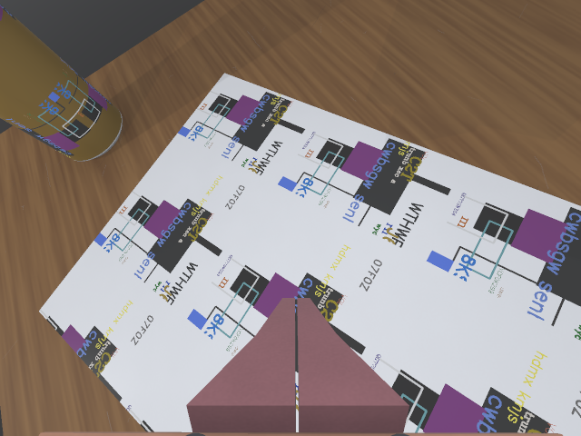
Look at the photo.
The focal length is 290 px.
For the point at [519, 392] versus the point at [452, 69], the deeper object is the point at [452, 69].
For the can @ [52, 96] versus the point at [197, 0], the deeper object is the point at [197, 0].
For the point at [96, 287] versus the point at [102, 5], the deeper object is the point at [102, 5].
